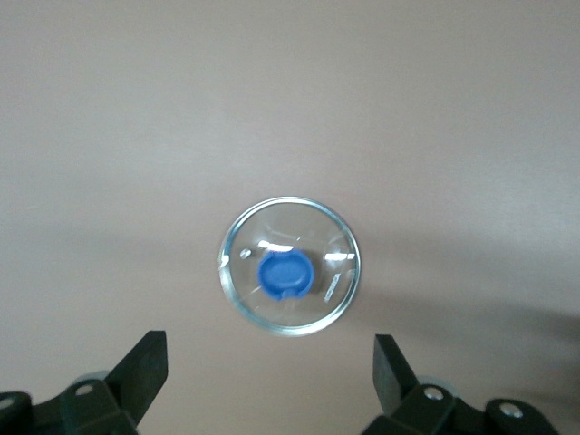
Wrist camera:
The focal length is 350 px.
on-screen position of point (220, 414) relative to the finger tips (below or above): below
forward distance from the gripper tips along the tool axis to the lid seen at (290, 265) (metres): 0.223
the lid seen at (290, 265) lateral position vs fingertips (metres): 0.007 right
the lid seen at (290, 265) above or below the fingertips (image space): above
